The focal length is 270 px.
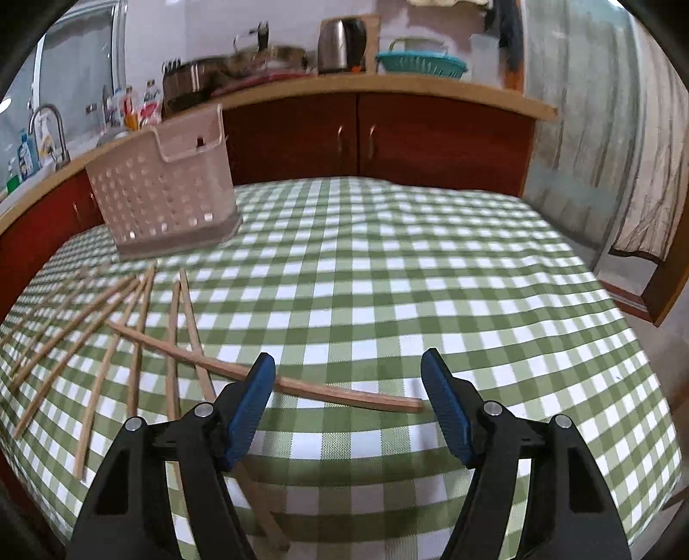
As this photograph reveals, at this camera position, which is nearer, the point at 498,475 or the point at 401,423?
the point at 498,475

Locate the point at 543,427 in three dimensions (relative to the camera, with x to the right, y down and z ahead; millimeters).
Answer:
(67, 46, 63)

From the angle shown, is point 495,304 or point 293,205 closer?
point 495,304

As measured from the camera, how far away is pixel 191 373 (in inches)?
5.60

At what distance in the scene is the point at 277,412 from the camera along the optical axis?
0.126 metres

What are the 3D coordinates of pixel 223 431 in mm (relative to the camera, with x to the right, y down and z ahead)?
(-37, 43, 66)

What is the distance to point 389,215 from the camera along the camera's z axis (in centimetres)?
28.5

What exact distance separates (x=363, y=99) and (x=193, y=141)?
0.372 meters

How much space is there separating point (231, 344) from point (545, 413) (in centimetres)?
20.2

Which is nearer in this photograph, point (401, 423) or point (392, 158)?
point (401, 423)

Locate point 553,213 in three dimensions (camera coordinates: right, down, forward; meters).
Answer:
(1.074, -0.404, 1.014)

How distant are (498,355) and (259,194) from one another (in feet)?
1.195

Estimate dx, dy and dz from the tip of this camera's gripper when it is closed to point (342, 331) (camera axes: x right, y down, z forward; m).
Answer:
(-0.003, -0.012, 0.037)

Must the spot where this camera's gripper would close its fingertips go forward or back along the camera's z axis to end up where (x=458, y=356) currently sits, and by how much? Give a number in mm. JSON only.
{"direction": "forward", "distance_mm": 19}

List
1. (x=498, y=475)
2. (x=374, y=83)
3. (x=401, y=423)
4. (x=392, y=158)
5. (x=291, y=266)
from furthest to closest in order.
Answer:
1. (x=392, y=158)
2. (x=374, y=83)
3. (x=291, y=266)
4. (x=401, y=423)
5. (x=498, y=475)

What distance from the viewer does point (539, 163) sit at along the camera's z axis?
0.903 meters

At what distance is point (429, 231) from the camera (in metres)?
0.261

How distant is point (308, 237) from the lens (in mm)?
257

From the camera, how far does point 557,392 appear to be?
0.388 feet

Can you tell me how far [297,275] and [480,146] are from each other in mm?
455

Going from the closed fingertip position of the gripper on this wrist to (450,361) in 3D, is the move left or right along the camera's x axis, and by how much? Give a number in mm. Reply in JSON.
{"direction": "right", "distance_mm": 61}

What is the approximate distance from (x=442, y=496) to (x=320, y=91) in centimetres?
63.3

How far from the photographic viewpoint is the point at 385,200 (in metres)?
0.320

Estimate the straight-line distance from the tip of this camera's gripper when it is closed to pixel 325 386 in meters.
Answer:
0.019

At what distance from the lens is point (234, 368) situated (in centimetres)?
14.2

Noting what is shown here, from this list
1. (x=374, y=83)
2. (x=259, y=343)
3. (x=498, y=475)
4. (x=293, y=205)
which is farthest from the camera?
(x=374, y=83)

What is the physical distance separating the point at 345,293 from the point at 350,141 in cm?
46.0
